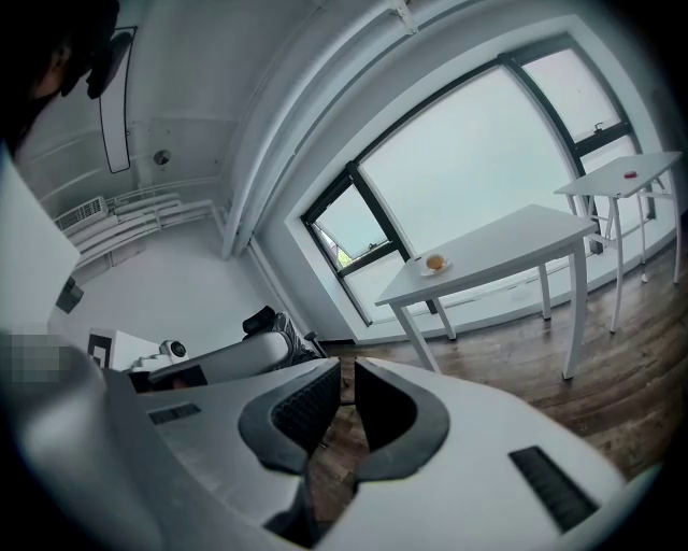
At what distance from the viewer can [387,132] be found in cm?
107.9

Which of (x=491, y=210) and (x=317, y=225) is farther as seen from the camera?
(x=317, y=225)

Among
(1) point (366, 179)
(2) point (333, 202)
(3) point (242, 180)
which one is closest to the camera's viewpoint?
(3) point (242, 180)

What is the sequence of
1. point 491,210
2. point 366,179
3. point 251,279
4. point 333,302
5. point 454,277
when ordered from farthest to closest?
point 251,279
point 333,302
point 366,179
point 491,210
point 454,277

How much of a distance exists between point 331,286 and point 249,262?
4.566ft

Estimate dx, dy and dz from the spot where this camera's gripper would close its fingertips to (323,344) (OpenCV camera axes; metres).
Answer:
(-0.340, 1.042, 2.296)

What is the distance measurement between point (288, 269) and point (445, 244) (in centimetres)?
183.5

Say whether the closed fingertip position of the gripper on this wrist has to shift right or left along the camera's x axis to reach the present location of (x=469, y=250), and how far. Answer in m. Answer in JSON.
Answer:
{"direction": "right", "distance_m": 0.572}

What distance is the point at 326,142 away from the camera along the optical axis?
1.114 meters

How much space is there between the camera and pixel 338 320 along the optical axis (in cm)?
197.0

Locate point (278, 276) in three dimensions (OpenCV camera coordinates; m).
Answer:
(-0.946, 0.021, 2.223)

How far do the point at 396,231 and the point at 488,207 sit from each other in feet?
2.588

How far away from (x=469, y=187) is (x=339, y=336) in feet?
7.052

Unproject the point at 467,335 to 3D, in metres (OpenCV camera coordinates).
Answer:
(0.970, 0.483, 1.076)

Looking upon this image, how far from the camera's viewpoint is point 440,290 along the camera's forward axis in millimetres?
550

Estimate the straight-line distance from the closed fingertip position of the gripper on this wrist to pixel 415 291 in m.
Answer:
0.583

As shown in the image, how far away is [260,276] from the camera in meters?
2.310

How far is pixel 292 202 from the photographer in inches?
62.25

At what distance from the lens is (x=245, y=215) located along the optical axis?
1600mm

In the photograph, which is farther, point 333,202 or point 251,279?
point 251,279

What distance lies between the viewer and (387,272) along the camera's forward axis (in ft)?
5.534

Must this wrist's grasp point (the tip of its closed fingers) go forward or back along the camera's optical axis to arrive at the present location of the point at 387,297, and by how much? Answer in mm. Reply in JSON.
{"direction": "forward", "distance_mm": 622}

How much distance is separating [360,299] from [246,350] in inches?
79.03

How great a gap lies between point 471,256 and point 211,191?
322.7cm

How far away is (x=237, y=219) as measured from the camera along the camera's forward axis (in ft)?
4.786

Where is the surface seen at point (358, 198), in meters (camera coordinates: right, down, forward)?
(0.133, -0.768, 1.552)
